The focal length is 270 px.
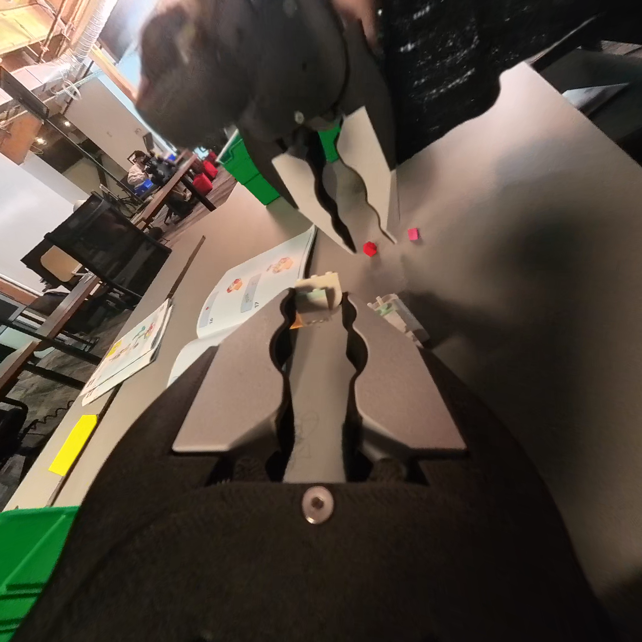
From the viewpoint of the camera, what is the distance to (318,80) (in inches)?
5.63

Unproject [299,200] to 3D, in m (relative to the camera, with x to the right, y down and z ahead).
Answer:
(-0.017, -0.093, 0.207)

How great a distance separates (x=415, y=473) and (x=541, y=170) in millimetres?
238

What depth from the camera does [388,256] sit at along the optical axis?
0.775ft

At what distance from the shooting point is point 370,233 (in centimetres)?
26.9

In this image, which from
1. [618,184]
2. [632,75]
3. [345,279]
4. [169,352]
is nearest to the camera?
[618,184]

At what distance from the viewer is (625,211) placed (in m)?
0.148

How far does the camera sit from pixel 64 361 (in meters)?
4.128

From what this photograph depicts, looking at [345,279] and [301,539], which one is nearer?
[301,539]

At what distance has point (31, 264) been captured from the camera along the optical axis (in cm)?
188.6

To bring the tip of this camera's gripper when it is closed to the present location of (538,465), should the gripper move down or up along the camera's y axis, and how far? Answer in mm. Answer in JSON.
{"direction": "down", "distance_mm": 76}

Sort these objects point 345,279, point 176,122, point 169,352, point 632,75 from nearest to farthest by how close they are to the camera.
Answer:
point 176,122 → point 345,279 → point 169,352 → point 632,75

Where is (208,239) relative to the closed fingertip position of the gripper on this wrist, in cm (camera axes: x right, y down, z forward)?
(-24.9, -16.5, 44.2)

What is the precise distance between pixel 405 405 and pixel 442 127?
230mm

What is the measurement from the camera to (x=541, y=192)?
0.184 meters

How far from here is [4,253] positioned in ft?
15.866

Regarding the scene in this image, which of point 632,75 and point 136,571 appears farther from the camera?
point 632,75

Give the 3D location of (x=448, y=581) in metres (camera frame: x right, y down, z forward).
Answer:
(0.020, 0.040, 0.041)

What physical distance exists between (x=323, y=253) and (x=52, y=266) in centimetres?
265.7

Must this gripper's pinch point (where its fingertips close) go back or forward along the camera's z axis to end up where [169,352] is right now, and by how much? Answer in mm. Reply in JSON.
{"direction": "forward", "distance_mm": 226}

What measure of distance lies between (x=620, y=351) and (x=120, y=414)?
0.477m

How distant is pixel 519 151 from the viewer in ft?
0.708

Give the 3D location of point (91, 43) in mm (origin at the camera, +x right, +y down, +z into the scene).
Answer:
(-4022, -4860, 4720)

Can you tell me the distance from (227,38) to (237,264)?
30.6 centimetres

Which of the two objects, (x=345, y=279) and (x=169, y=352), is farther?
(x=169, y=352)

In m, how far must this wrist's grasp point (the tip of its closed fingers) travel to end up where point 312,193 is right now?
0.094

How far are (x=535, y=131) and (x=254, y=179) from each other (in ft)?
1.240
